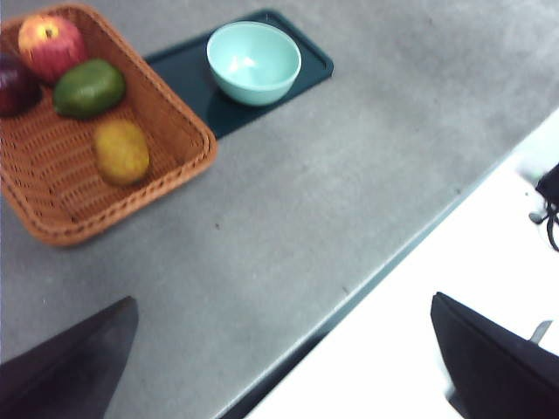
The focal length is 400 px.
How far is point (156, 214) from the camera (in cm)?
44.1
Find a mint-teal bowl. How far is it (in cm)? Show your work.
Position in the image: (254, 64)
Opposite edges: (208, 40), (294, 83)
Span in the image = √((294 − 208)² + (83 − 40)²) = 96 px
Real span ≈ 12.3 cm
Depth = focal length × real span ÷ span in the image = 400 × 12.3 ÷ 96 = 51.2 cm
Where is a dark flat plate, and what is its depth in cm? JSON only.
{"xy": [309, 60], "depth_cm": 60.4}
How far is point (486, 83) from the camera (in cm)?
65.1
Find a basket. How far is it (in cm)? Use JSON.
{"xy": [52, 175], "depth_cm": 43.3}
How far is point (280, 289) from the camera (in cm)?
42.2
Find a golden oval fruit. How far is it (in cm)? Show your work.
Position in the image: (120, 152)
Opposite edges: (116, 119), (128, 184)
Span in the image = √((128 − 116)² + (184 − 119)²) = 66 px
Real span ≈ 7.1 cm
Depth = focal length × real span ÷ span in the image = 400 × 7.1 ÷ 66 = 43.0 cm
